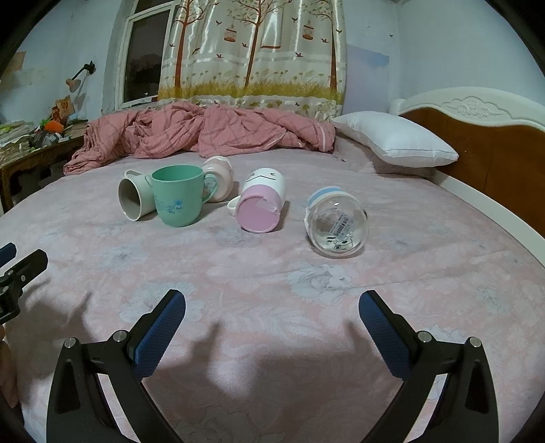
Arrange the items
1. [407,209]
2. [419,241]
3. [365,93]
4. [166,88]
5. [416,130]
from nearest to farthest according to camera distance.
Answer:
[419,241], [407,209], [416,130], [166,88], [365,93]

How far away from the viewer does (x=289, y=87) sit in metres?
1.014

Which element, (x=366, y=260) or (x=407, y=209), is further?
(x=407, y=209)

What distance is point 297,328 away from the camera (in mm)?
153

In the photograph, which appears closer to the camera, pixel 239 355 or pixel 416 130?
pixel 239 355

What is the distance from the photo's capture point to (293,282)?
20.5cm

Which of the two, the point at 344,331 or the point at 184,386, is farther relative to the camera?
the point at 344,331

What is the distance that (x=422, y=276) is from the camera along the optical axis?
21.1 cm

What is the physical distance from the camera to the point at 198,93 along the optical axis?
40.83 inches

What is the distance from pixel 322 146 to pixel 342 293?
0.993 metres

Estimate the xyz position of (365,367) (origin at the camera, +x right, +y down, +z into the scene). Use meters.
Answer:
(0.068, 0.099, 0.117)

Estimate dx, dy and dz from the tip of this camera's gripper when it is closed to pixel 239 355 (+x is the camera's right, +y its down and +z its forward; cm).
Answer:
(-2.4, 5.2, -0.1)

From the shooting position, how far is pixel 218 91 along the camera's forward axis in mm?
1056

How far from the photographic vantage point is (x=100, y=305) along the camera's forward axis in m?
0.147

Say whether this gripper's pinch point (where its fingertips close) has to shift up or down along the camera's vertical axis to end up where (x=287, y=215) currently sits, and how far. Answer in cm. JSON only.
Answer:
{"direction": "up", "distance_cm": 6.1}

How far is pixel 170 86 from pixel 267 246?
1.342 m

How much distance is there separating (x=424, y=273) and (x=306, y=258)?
164 millimetres

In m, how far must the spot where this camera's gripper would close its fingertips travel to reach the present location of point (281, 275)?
0.089

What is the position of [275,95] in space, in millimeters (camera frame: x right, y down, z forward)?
(17, -809, 1069)

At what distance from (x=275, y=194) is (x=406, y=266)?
0.684 feet

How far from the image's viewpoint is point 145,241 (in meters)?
0.262

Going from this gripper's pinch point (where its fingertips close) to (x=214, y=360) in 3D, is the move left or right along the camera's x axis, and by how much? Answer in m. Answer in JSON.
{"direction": "left", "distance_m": 0.041}

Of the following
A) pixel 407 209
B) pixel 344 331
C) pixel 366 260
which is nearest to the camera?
pixel 344 331

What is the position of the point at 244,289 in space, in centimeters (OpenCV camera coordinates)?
(-2.7, 5.7, 19.6)

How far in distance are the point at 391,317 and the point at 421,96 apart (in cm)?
137.0

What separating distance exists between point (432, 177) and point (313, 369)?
41.54 inches

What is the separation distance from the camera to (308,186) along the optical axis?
0.522 meters
